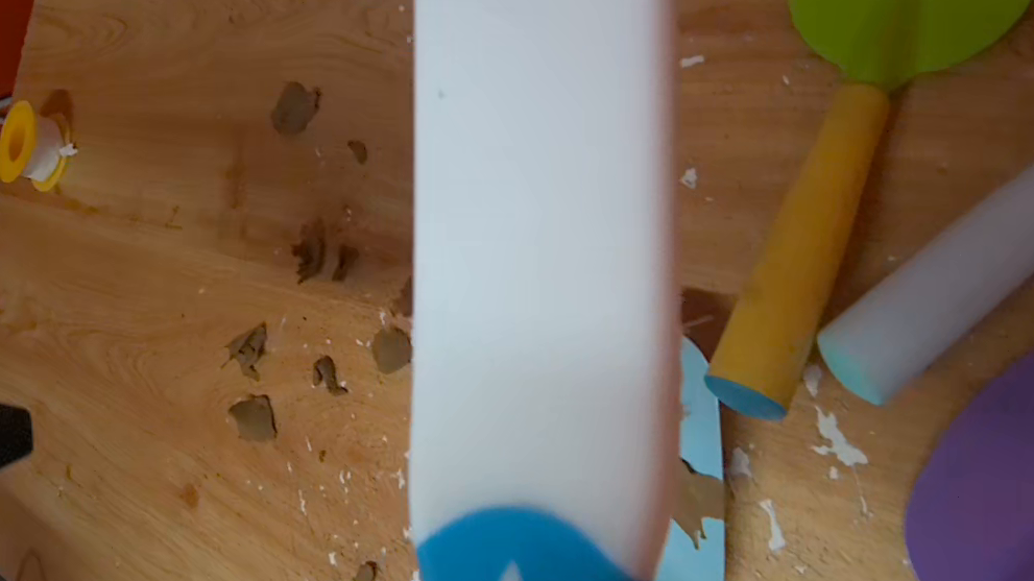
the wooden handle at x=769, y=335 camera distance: 20.8 centimeters
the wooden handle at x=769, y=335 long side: 10.6 centimeters
